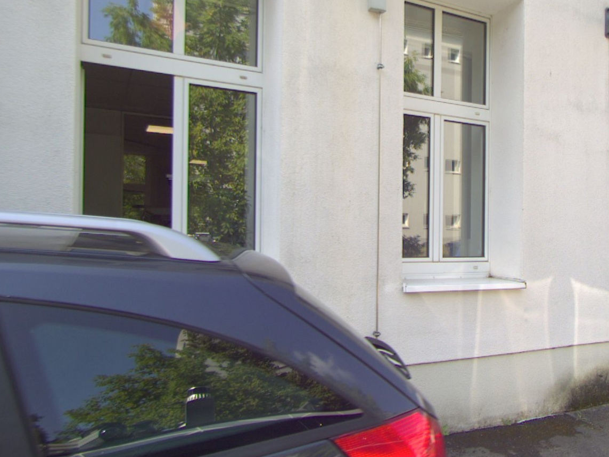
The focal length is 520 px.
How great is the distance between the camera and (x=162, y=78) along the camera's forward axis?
10.5 ft

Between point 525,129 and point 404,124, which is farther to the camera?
point 525,129

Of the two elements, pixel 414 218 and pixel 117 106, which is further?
pixel 414 218

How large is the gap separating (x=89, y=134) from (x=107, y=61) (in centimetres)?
41

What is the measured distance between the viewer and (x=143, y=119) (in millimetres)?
3183

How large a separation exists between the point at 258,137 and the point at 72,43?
5801 mm

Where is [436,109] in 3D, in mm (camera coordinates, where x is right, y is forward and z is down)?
(1008, 3891, -866)

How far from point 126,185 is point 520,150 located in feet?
12.8

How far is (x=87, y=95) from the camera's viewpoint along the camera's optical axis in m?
2.97

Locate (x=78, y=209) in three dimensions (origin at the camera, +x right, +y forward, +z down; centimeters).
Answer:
(-118, 298, -10)

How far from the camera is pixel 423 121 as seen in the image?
3.83m

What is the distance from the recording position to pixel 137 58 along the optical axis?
3.10 m

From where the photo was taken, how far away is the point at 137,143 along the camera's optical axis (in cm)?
313

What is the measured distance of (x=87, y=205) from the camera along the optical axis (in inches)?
118

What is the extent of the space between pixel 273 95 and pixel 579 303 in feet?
10.3

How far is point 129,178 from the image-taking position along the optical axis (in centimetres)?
308

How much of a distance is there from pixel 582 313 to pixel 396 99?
99.4 inches

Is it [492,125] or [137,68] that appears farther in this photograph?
[492,125]

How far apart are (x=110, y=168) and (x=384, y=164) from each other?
1.75m

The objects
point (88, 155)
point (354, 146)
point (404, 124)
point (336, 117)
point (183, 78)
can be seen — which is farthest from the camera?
point (336, 117)

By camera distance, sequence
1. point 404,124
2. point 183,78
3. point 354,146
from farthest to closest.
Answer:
1. point 354,146
2. point 404,124
3. point 183,78

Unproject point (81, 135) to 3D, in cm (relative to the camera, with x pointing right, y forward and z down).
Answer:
(-115, 296, -47)

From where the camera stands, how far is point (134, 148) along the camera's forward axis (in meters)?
3.17
